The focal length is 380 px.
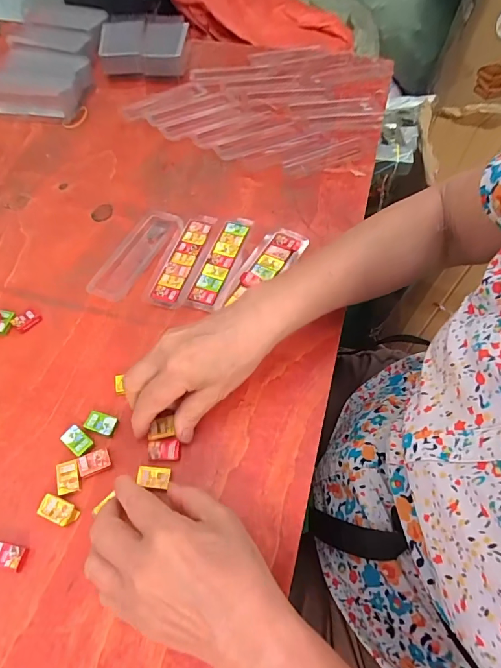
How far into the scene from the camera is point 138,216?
46.6 centimetres

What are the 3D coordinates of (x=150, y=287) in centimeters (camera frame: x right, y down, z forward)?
(-10.7, -4.4, 40.0)

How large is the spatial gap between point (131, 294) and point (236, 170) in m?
0.24

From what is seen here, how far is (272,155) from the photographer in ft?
1.75

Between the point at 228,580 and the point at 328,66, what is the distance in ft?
2.39

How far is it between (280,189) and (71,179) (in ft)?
0.90

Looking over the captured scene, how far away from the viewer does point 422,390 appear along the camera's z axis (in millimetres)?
285

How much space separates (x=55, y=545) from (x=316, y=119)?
23.85 inches

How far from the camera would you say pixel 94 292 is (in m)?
0.39

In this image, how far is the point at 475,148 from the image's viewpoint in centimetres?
84.7

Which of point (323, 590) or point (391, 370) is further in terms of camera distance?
point (391, 370)

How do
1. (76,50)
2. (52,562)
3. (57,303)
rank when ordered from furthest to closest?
(76,50) > (57,303) > (52,562)

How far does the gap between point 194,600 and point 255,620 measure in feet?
0.11

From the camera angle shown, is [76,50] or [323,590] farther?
[76,50]

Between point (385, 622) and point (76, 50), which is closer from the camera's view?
point (385, 622)

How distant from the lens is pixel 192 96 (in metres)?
0.61

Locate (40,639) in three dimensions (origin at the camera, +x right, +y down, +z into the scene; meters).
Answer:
(-0.142, 0.206, 0.231)

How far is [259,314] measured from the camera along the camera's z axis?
296 mm

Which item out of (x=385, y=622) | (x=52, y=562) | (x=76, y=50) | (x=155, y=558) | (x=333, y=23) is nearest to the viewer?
(x=155, y=558)

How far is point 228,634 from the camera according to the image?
0.19 meters

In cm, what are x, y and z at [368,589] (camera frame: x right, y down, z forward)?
(9.6, 21.4, 30.7)

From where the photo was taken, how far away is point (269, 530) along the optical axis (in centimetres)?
27.8

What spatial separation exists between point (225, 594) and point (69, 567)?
0.447 ft
